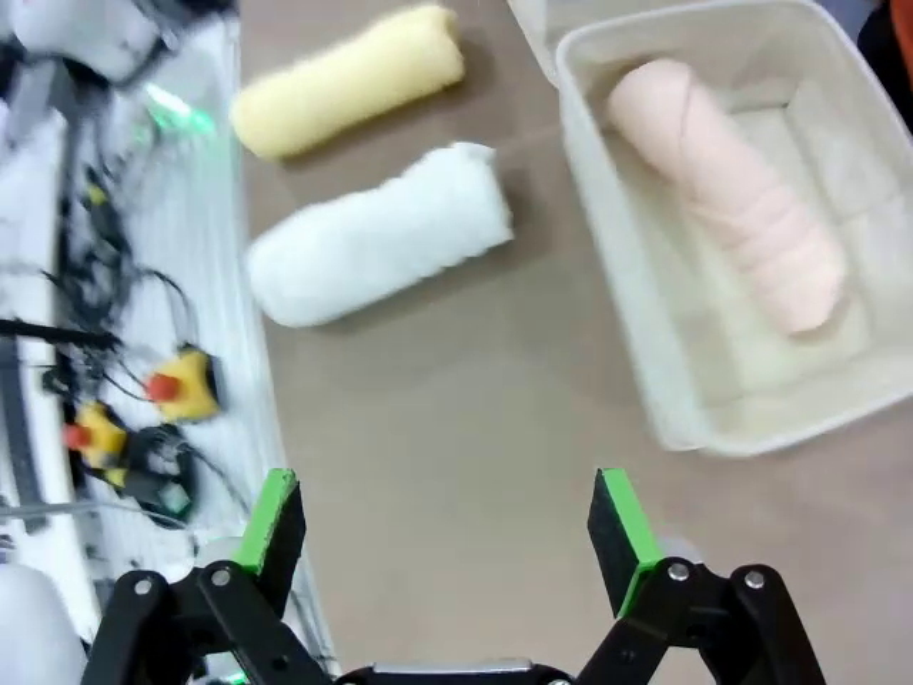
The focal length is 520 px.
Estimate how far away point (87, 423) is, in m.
0.66
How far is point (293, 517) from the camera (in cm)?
12.0
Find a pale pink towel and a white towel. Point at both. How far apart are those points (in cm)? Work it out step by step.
Pale pink towel: at (791, 256), depth ≈ 30.2 cm
White towel: at (344, 253), depth ≈ 36.5 cm
Difference across the image ≈ 31.1 cm
Depth difference = 36.5 - 30.2 = 6.3 cm
Straight-line distance = √(difference across the image² + depth difference²) = √(31.1² + 6.3²) = 31.7 cm
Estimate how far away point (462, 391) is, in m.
0.41
